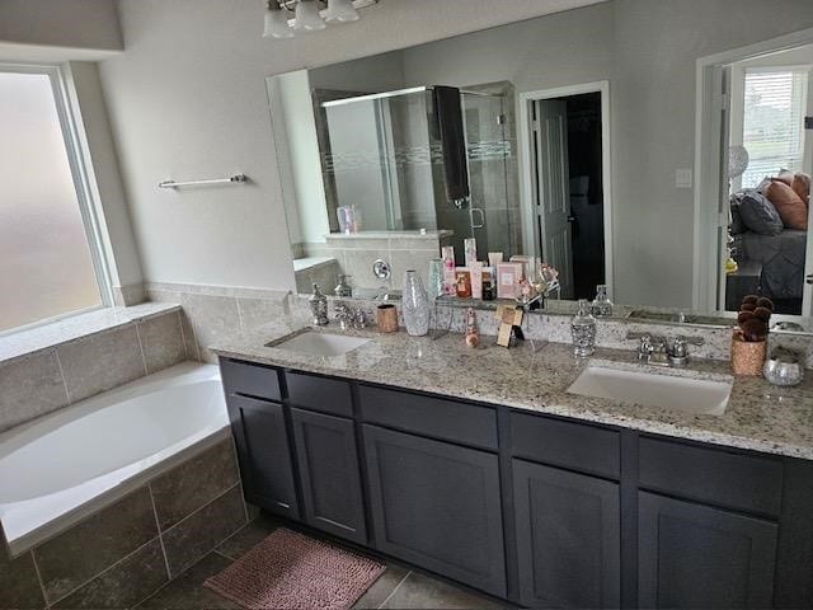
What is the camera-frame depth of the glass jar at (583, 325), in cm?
206.8
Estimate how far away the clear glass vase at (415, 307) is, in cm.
240.6
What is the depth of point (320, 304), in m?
2.76
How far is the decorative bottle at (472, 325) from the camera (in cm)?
229.4
